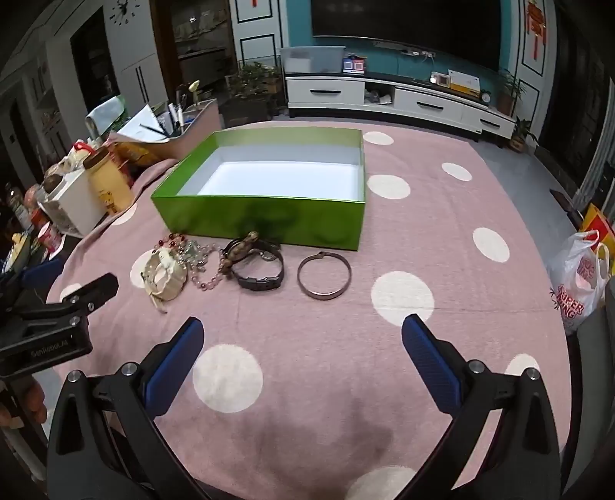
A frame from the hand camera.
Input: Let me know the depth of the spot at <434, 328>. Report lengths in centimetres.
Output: Roughly 21.0 cm.
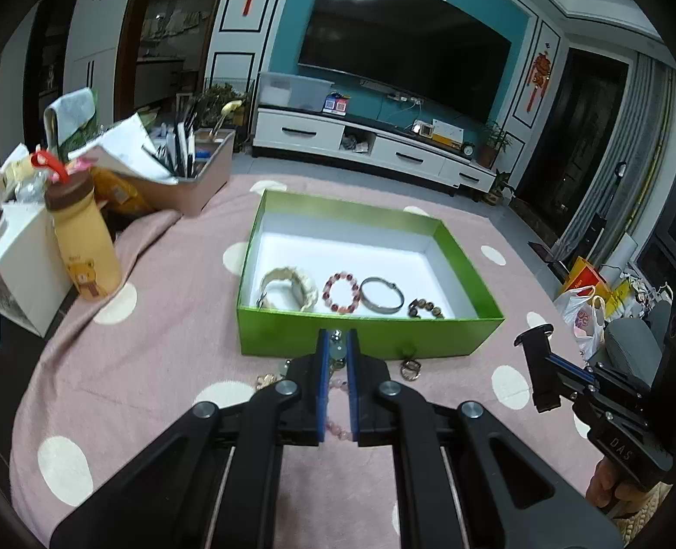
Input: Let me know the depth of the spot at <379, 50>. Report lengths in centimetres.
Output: Roughly 142.6 cm.
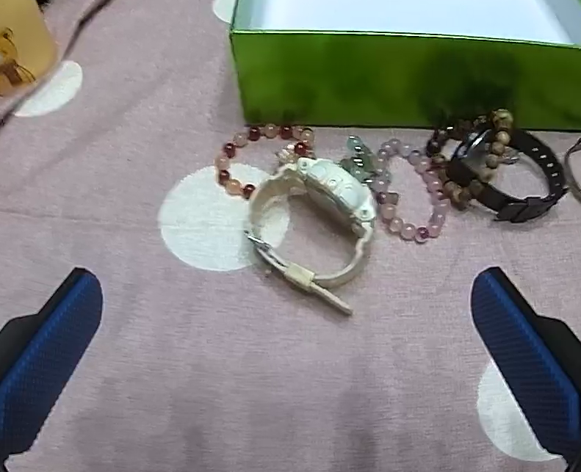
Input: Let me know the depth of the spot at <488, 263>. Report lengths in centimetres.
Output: Roughly 22.8 cm.
